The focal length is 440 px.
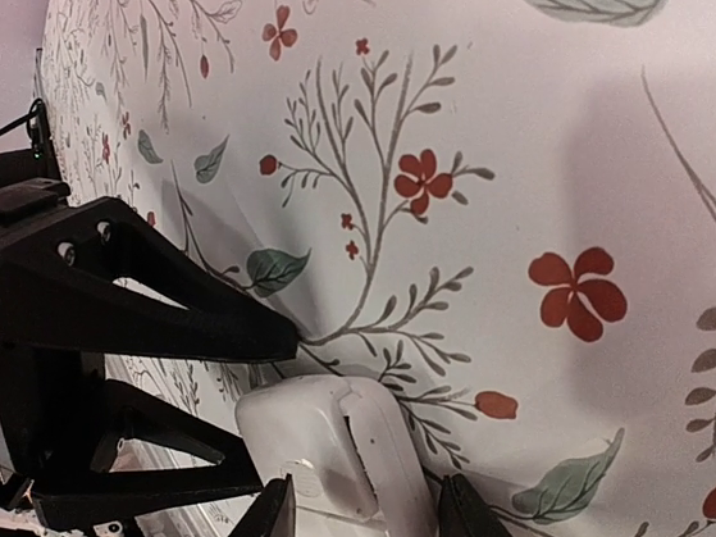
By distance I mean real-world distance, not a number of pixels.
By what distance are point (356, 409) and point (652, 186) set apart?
0.07m

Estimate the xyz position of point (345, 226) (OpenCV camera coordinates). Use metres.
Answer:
(-0.003, -0.010, 0.100)

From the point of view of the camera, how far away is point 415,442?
99 millimetres

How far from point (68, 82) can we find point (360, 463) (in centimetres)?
37.5

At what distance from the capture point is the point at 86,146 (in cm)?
26.2

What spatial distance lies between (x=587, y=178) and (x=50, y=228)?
0.12 metres

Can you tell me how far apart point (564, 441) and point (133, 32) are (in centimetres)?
22.9

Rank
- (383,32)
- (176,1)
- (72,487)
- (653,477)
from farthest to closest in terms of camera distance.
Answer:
(176,1), (72,487), (383,32), (653,477)

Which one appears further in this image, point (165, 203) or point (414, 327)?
point (165, 203)

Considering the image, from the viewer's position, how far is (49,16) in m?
0.36

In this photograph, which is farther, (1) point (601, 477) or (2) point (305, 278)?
(2) point (305, 278)

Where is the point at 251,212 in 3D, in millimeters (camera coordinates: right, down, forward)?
(-31, -17, 126)

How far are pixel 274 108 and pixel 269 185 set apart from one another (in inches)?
0.83

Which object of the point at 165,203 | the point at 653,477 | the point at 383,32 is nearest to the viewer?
the point at 653,477

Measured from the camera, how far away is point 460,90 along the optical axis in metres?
0.07

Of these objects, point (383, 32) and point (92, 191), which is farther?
point (92, 191)

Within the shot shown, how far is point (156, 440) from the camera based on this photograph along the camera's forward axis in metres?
0.14

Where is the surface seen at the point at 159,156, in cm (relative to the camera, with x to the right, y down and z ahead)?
(-8.3, -4.7, 16.7)

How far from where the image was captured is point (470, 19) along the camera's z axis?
6.7cm

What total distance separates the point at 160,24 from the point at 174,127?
0.05 m

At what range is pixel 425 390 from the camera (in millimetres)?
94

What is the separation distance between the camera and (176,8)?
0.452 feet

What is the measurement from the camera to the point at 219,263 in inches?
5.73
